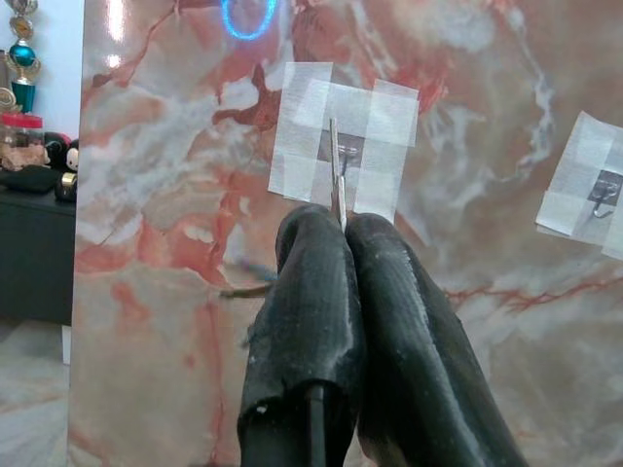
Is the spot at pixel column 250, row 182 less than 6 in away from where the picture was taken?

no

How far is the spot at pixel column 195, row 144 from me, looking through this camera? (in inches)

The spot at pixel column 195, row 144 sits about 11.8 in away.

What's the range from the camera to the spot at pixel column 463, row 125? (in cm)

I'd say 29.8 cm.

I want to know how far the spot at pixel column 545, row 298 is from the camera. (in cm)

It's about 33.8 cm away.

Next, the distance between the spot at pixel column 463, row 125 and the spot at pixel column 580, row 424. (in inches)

Just about 12.3 in.

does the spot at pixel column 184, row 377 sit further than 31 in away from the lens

no

